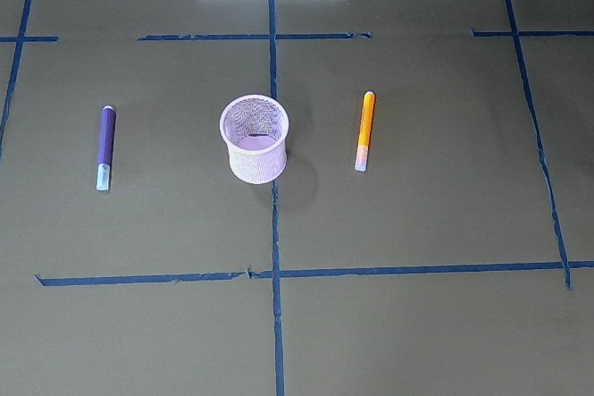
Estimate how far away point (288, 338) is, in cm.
80.1
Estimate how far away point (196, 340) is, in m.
0.799
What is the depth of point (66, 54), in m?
0.963
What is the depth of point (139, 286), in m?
0.822
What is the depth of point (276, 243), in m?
0.850
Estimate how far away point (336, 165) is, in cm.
90.4
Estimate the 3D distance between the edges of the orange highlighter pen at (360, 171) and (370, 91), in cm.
13.0
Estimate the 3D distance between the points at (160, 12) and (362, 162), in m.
0.422
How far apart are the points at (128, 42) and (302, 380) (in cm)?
58.9
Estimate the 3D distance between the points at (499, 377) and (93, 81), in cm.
72.7
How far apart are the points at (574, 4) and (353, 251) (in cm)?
60.1
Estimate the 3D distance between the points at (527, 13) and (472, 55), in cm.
14.0
